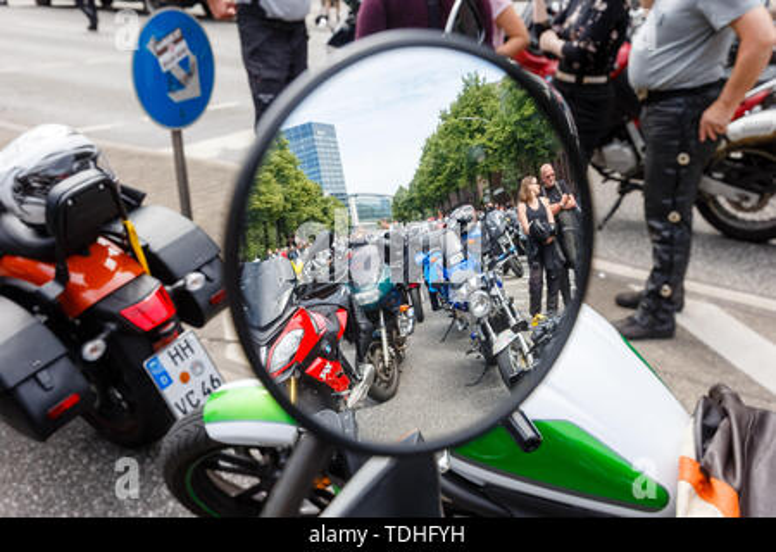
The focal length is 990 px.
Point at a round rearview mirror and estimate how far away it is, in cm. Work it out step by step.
Position in the image: (409, 242)
Opposite edges: (361, 449), (454, 38)
Size in the image = √((454 - 361)² + (449 - 38)²) = 421 px
Physical size ≈ 12.0 cm
Distance = focal length × physical size / size in the image = 990 × 12.0 / 421 = 28.2 cm
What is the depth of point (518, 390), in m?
0.30
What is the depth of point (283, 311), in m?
0.28
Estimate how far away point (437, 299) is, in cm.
28.5
